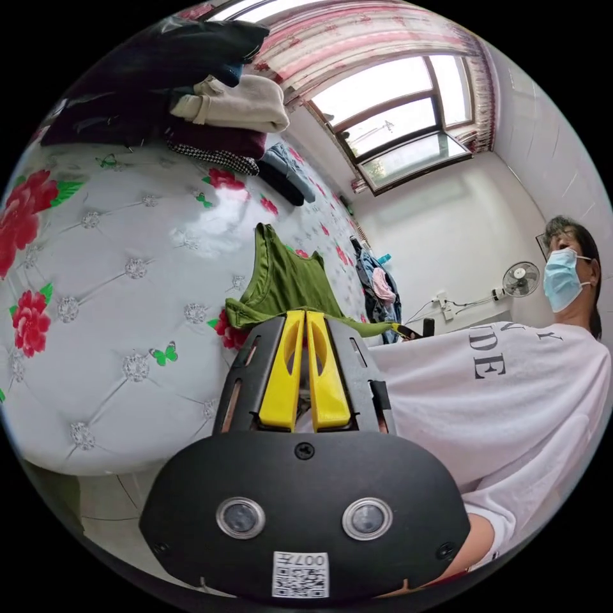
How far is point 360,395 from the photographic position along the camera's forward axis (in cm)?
7.0

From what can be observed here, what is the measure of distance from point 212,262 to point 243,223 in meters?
0.17

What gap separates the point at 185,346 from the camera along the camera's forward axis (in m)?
0.22

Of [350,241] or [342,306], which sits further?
[350,241]

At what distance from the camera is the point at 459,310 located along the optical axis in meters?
1.56

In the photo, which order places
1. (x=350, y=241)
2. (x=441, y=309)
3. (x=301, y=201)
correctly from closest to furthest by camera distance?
1. (x=301, y=201)
2. (x=350, y=241)
3. (x=441, y=309)

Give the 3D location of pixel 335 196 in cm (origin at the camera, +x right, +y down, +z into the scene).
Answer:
(33.1, -136.4, 187.2)

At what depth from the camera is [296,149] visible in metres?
1.28

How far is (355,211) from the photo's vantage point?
2.30 meters

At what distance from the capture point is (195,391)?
203 mm

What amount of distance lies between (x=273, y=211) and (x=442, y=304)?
1.98m

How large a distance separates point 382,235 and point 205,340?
7.855ft

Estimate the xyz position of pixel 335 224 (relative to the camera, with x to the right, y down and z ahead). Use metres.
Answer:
(0.208, -0.647, 1.243)

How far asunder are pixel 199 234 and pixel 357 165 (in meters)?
2.49

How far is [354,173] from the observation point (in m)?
1.81

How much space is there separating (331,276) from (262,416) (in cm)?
72.5

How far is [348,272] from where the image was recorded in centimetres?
101.1

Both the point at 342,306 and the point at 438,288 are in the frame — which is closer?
the point at 342,306

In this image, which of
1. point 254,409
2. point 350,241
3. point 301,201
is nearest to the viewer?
point 254,409

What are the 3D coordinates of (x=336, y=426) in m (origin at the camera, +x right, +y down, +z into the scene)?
(0.011, 0.045, 0.062)

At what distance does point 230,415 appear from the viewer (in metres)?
0.06

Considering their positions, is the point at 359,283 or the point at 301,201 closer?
the point at 301,201

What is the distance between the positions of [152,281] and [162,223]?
0.11 metres
